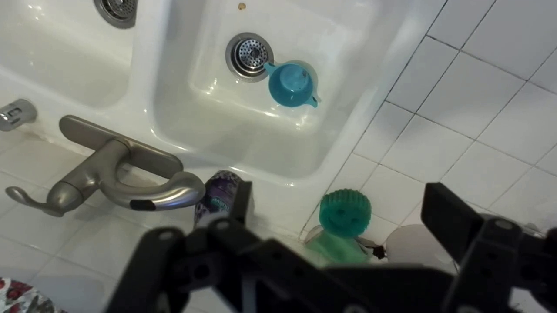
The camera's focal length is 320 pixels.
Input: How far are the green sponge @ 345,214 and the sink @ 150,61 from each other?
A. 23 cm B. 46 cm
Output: B
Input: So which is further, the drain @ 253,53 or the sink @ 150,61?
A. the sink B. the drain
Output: B
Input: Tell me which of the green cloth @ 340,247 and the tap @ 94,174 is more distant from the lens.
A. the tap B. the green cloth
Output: B
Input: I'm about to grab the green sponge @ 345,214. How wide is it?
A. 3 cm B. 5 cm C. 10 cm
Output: C
